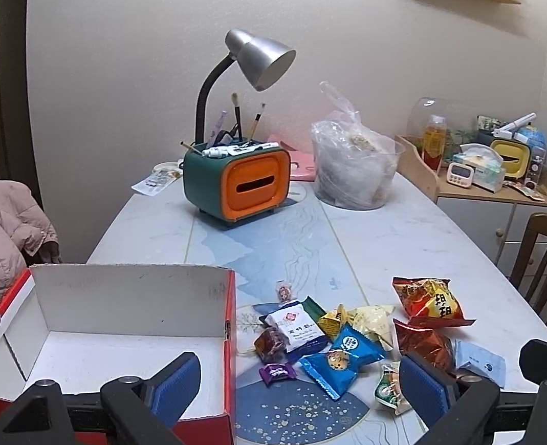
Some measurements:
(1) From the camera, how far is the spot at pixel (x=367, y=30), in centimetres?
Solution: 108 cm
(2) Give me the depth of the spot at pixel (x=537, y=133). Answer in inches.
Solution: 44 in
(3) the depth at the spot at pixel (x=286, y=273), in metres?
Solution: 0.63 m
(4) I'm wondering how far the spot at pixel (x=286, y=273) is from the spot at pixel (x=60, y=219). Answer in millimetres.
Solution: 1036 mm
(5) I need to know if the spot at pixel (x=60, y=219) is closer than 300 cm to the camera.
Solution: yes
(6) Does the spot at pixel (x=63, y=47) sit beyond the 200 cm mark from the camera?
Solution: no
